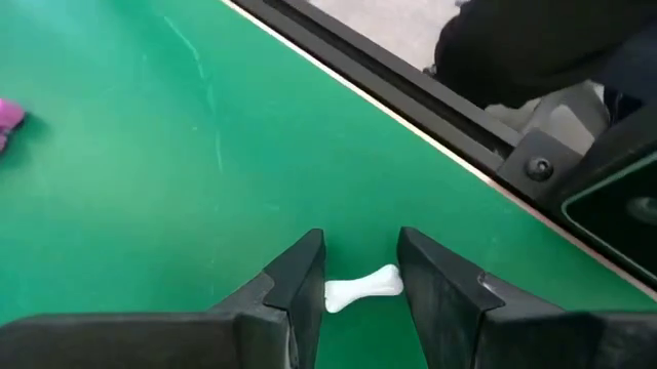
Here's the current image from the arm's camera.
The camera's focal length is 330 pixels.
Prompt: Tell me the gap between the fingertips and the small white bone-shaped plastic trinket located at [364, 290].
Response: 1.5 centimetres.

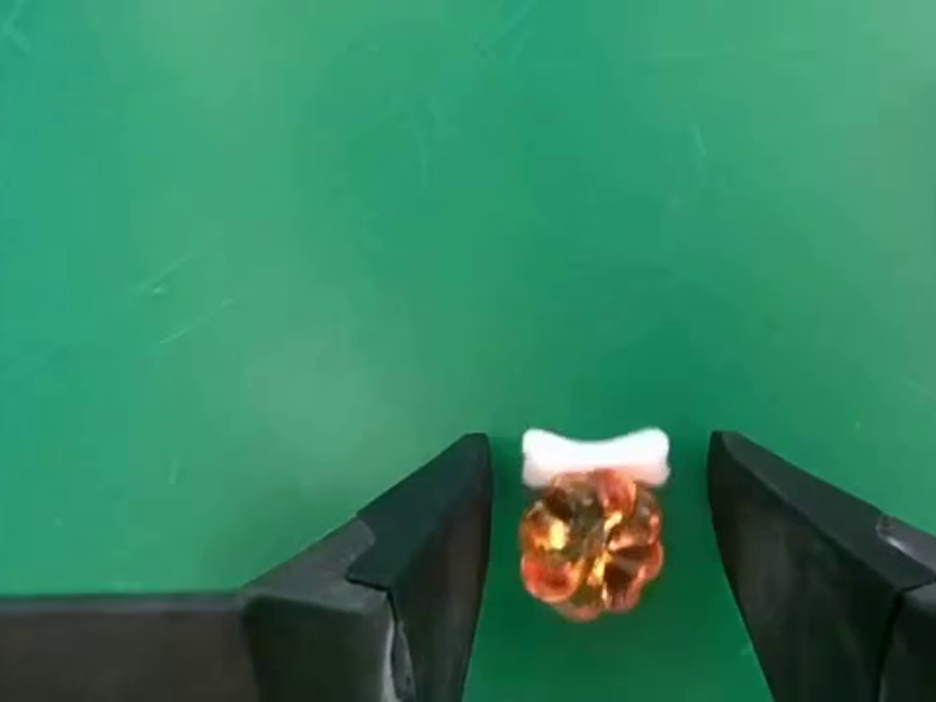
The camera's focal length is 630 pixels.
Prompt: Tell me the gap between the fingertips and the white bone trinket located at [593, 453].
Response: 0.8 centimetres.

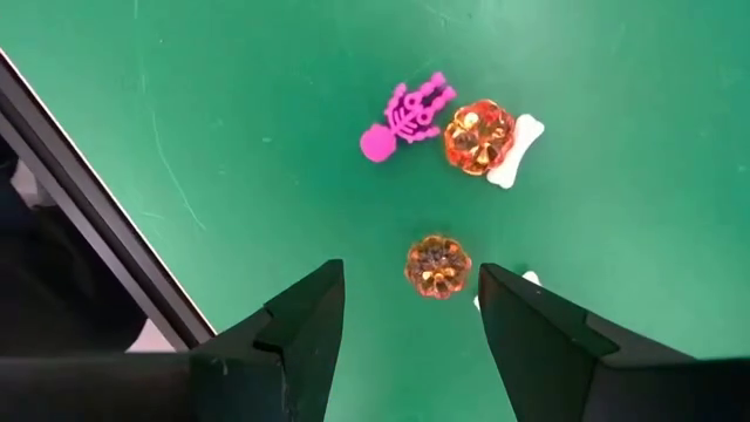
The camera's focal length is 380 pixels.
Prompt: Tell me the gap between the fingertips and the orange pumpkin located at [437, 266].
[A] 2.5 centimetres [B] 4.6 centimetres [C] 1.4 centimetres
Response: [C] 1.4 centimetres

